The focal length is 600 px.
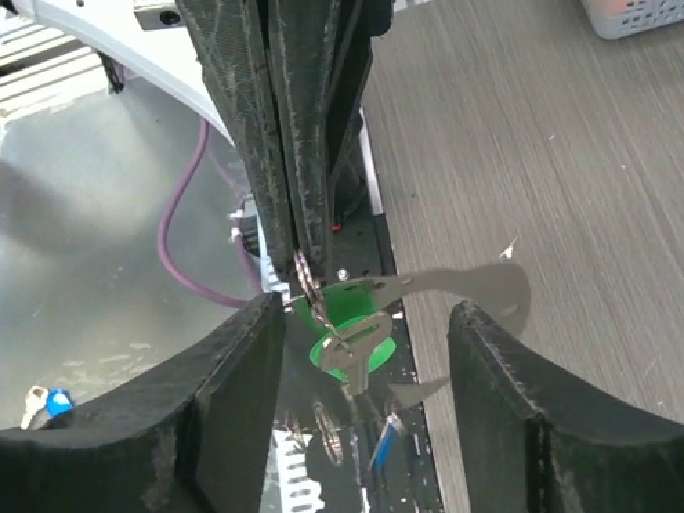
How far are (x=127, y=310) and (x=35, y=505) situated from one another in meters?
0.60

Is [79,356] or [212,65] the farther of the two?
[79,356]

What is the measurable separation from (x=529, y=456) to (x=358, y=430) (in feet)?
1.43

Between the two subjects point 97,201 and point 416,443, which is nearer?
point 416,443

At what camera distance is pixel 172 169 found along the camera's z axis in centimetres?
67.2

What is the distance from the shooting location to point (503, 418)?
0.09 metres

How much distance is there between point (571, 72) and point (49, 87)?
65.0cm

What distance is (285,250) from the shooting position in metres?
0.15

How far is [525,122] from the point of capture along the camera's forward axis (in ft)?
1.83

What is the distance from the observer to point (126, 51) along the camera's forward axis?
1.390 ft

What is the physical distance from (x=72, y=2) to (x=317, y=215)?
348 mm

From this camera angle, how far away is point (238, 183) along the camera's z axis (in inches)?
25.01

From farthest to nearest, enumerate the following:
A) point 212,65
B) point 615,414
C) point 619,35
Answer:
point 619,35, point 212,65, point 615,414

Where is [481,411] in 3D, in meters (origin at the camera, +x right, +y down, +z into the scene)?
(0.024, 0.027, 0.103)

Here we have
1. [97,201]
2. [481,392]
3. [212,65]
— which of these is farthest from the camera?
[97,201]

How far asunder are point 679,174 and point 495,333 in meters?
0.47

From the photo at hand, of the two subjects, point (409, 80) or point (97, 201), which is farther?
point (97, 201)

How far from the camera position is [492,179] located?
546 millimetres

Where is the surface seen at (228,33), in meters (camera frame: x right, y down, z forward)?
(-0.025, -0.049, 0.131)

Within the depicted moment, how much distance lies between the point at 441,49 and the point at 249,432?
1.924 ft

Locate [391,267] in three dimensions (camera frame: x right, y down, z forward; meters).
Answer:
(0.046, 0.010, 0.541)

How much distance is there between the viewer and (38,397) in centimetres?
60.1

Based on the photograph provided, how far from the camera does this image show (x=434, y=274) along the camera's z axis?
527 mm
